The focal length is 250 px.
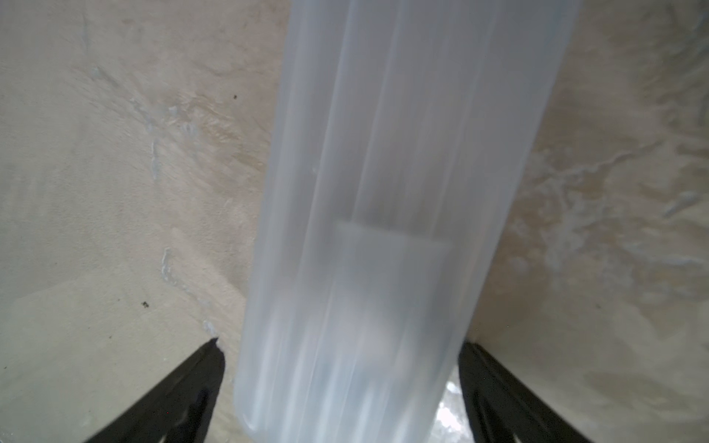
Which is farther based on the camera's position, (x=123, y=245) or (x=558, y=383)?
(x=123, y=245)

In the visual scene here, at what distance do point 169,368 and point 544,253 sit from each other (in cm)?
18.0

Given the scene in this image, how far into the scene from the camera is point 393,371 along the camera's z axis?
0.330 ft

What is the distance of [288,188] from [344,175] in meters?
0.02

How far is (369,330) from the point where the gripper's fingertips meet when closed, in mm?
14

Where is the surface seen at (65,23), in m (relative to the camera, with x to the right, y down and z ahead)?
(-0.128, -0.083, 0.114)

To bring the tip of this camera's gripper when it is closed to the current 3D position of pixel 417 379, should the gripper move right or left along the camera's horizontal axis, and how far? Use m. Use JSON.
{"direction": "right", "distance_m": 0.030}

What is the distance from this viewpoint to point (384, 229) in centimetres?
9.3

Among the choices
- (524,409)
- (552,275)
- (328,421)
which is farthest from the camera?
(328,421)

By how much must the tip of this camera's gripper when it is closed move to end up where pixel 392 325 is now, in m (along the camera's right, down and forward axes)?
(0.019, -0.010, 0.002)

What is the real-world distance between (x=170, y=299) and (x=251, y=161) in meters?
0.08

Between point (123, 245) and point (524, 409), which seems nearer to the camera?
point (524, 409)

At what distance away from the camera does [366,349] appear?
0.10 meters

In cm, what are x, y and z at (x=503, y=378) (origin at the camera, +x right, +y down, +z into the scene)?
(4.7, 4.5, 7.3)

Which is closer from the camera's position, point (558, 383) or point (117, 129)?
point (558, 383)

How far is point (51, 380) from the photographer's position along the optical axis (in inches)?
6.14

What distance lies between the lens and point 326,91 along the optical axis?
0.302 ft

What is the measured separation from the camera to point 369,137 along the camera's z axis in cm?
9.0

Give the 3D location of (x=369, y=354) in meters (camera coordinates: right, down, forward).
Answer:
(0.011, 0.054, 0.102)

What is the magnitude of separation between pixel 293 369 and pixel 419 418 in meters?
0.06

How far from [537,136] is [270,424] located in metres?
0.16

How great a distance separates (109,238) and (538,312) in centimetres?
19.4

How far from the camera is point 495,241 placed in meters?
0.09

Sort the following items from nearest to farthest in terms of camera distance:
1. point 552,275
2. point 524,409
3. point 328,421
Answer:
point 524,409 → point 552,275 → point 328,421

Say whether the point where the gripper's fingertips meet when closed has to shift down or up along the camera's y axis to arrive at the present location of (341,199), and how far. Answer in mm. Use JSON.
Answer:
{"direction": "up", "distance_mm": 56}

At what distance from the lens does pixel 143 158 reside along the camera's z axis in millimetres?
116

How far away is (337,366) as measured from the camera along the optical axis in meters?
0.11
